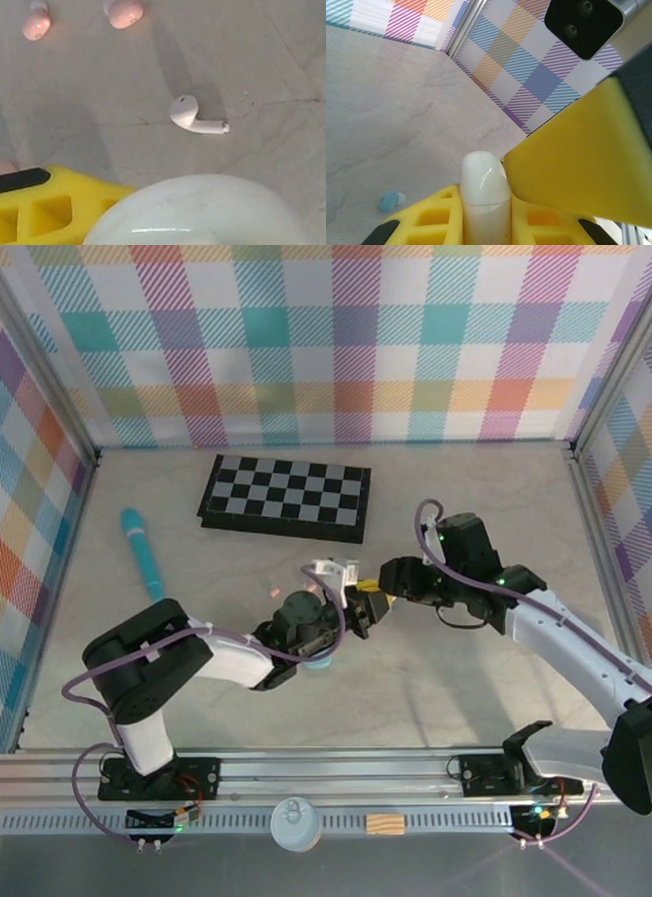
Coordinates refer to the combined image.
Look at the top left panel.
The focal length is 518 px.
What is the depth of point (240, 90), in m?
0.260
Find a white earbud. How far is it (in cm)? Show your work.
Pixel: (186, 113)
Opposite edges: (172, 102), (217, 134)
Size in pixels = √((217 - 172)² + (134 - 102)²) = 55 px
Actual size ≈ 2.9 cm
Distance from the camera = focal length × actual size / size in pixels = 518 × 2.9 / 55 = 27.3 cm
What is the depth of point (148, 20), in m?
0.299
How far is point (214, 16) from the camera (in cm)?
27.3
